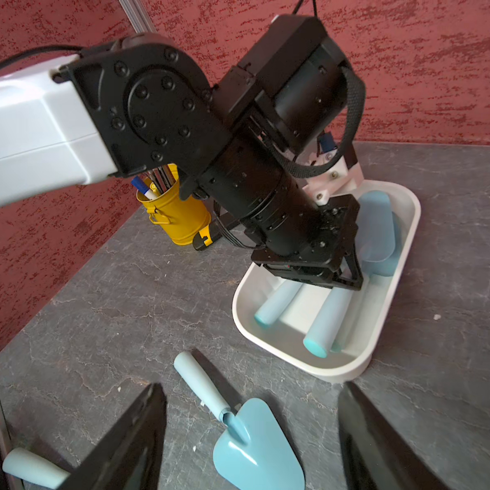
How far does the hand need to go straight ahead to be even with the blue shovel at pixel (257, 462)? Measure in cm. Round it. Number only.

9

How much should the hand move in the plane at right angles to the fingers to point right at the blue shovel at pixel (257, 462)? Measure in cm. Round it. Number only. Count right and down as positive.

[1, 21]

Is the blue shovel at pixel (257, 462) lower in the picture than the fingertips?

yes

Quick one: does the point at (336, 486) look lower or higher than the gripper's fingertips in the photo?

lower

